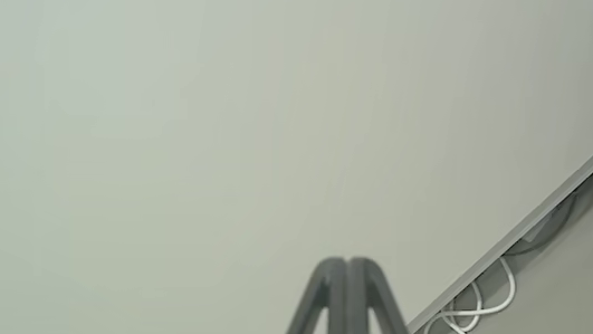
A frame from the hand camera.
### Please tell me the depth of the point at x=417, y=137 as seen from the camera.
That's 705 mm.

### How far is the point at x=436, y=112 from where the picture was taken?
About 692 mm from the camera.

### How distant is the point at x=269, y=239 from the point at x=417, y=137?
246 mm or so.

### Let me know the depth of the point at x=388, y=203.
Approximately 742 mm.

